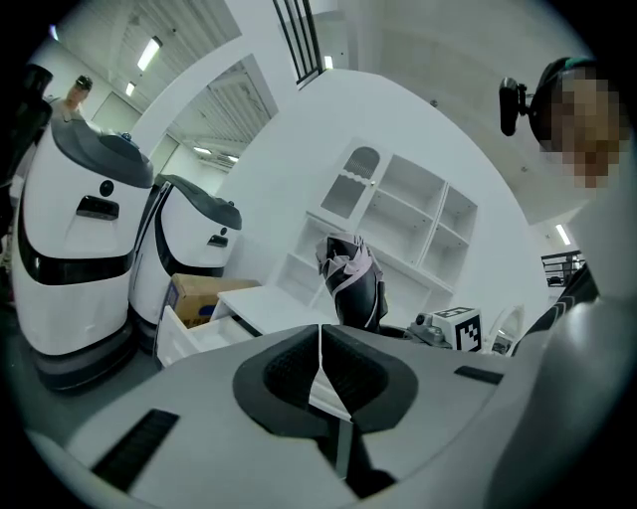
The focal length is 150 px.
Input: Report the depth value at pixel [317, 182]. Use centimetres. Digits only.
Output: 111.2
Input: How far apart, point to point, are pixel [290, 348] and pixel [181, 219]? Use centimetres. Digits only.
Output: 100.6
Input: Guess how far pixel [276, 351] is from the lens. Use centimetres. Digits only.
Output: 6.7
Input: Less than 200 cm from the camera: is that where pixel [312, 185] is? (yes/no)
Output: Yes.
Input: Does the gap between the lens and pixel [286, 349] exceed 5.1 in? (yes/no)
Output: No.
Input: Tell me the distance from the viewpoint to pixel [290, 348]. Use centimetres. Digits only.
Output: 7.1
